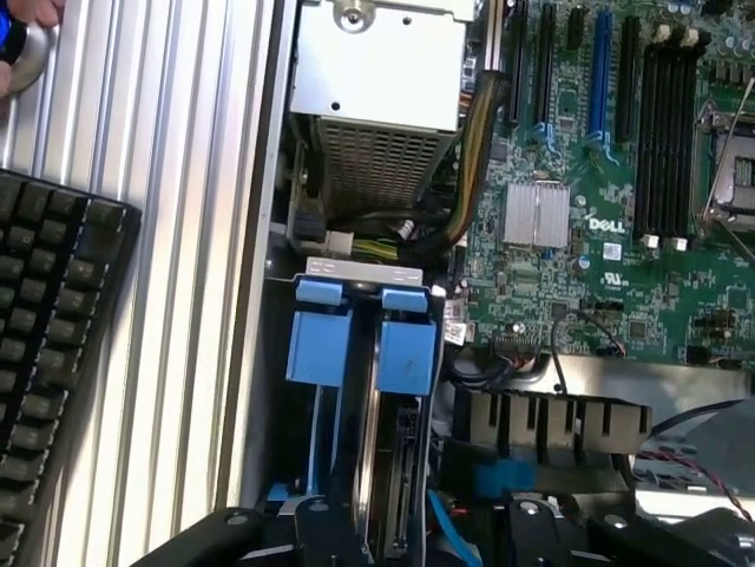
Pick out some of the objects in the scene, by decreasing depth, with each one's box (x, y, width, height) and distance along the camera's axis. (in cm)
1. green motherboard: [455, 0, 300, 369], 32.3 cm
2. silver heatsink: [503, 182, 67, 66], 31.1 cm
3. black keyboard: [0, 170, 139, 396], 28.9 cm
4. silver heatsink: [317, 118, 138, 98], 21.7 cm

